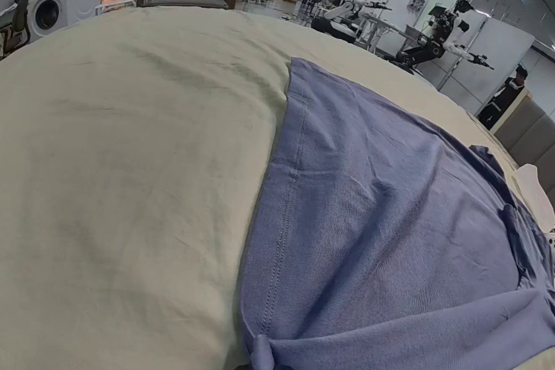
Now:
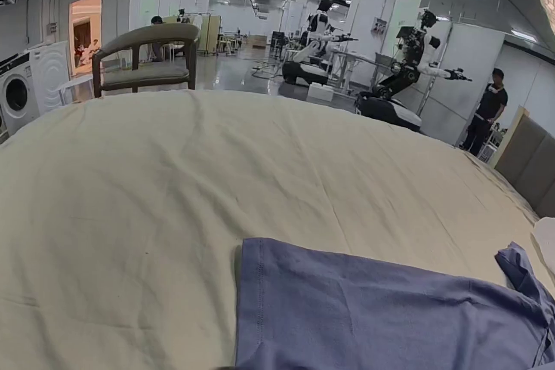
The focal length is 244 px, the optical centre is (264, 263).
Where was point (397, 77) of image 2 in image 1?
[422, 49]
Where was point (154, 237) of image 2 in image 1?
[234, 50]
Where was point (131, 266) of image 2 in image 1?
[222, 54]
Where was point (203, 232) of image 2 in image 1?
[265, 54]
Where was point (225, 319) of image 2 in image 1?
[280, 74]
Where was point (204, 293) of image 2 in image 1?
[268, 67]
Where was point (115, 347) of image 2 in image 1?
[214, 69]
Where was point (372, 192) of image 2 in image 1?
[372, 78]
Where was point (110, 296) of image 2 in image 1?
[209, 58]
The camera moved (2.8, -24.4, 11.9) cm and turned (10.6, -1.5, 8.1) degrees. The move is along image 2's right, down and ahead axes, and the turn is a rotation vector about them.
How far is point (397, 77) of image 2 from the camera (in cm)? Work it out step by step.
Same point in image 1: (422, 49)
Lens distortion: too large to triangulate
Depth by eye ≈ 174.0 cm
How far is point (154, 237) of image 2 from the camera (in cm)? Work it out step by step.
Same point in image 1: (234, 50)
Lens distortion: too large to triangulate
Depth by eye ≈ 22.6 cm
